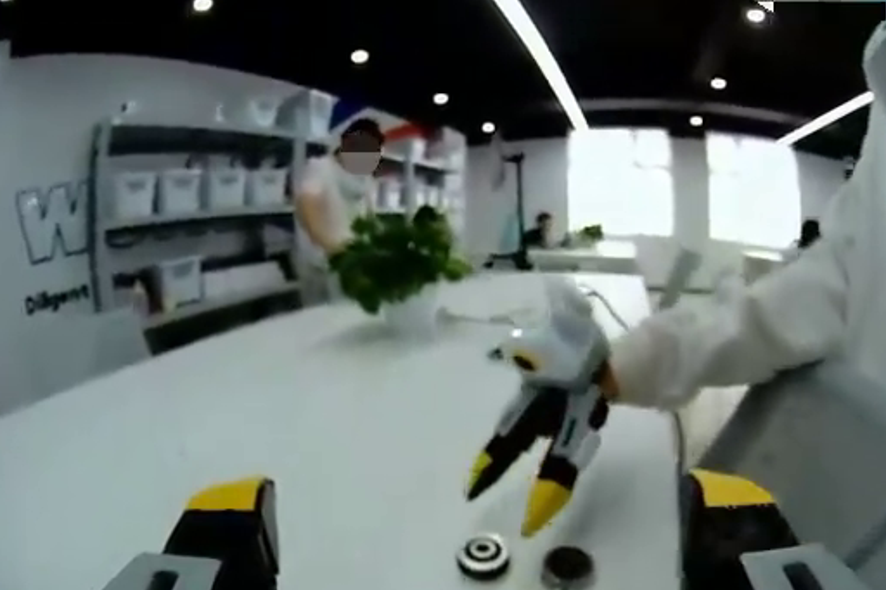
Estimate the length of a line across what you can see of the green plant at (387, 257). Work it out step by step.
Real span ~ 29.7 cm
Edges: (340, 276), (451, 232)
Span in pixels = sqrt((451 - 340)**2 + (276 - 232)**2) = 119 px
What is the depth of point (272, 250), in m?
2.652
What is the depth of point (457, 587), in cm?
23.3
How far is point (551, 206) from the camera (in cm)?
514.5
